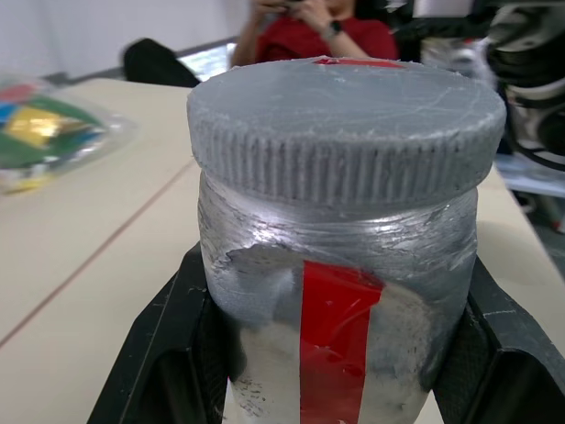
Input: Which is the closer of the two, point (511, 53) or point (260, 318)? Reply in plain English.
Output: Going with point (260, 318).
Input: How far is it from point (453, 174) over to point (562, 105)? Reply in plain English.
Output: I get 10.8 inches.
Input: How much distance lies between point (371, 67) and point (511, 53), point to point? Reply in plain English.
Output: Around 8.4 inches, point to point.
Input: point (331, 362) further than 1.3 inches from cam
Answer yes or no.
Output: Yes.
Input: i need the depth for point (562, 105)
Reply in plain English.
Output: Roughly 9.9 inches.
